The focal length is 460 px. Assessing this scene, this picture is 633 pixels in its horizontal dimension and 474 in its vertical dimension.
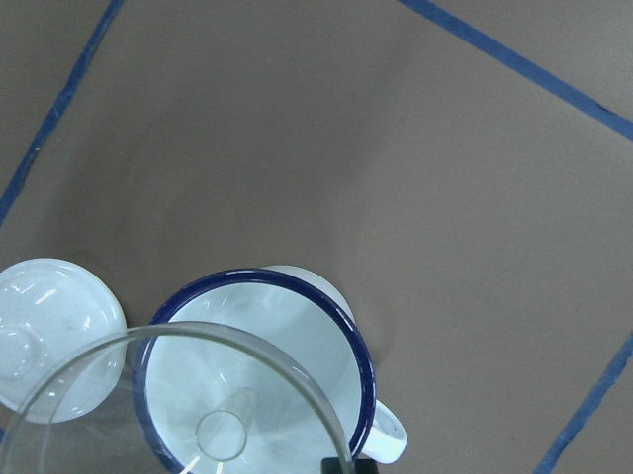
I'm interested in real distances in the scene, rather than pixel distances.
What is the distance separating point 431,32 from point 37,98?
262mm

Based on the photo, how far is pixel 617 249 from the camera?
0.933 ft

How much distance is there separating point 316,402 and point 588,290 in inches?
7.97

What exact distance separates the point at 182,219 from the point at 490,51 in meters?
0.223

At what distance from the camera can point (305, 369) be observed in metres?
0.214

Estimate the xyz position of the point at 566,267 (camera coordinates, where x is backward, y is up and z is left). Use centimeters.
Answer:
(-28.7, -1.7, -15.6)

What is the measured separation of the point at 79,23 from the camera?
0.996 ft

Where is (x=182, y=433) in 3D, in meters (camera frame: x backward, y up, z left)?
(-0.193, -0.081, 0.056)

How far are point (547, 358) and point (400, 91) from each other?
0.193 meters

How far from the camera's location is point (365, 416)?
0.667 feet

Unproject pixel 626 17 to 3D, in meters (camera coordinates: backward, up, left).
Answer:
(-0.280, 0.137, -0.190)

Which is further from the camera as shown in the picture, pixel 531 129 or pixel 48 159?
pixel 48 159

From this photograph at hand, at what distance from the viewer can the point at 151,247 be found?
1.001 ft

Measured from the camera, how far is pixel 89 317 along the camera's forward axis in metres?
0.293

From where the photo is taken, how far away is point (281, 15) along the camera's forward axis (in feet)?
0.965

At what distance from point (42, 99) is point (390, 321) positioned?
10.79 inches

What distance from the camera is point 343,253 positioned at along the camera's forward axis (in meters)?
0.296

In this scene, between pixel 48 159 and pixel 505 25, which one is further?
pixel 48 159

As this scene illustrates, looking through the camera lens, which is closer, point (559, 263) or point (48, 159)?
point (559, 263)

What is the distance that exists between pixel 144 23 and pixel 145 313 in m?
0.191

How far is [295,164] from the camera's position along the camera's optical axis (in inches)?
11.69
